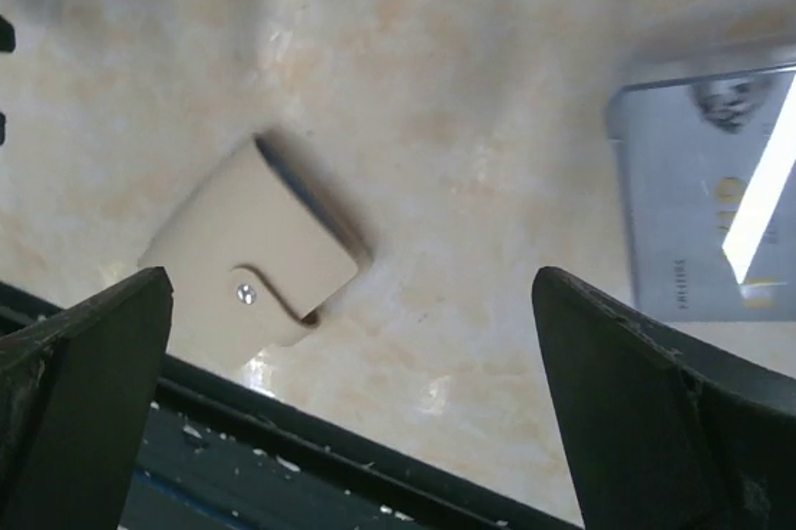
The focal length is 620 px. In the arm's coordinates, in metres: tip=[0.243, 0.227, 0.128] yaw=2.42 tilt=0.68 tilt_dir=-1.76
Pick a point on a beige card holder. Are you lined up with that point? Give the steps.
Beige card holder: pixel (254, 258)
Spot straight below the gripper: (462, 166)
Gap right in the picture ≈ -0.089 m
Gap up in the picture ≈ -0.049 m
Picture right, in the arm's axes = (cos(yaw), sin(yaw)) = (cos(2.42), sin(2.42)) = (-0.751, 0.661)
Picture up, in the arm's axes = (-sin(yaw), cos(yaw)) = (-0.661, -0.751)
Move = gap right × picture right + gap up × picture up = -0.089 × (-0.751, 0.661) + (-0.049) × (-0.661, -0.751) = (0.099, -0.022) m
Goal = tip + move = (0.243, 0.227) + (0.099, -0.022) = (0.342, 0.205) m
Distance to move = √(0.099² + (-0.022)²) = 0.101 m
Lined up (within 0.02 m)? 0.101 ≥ 0.02, so no
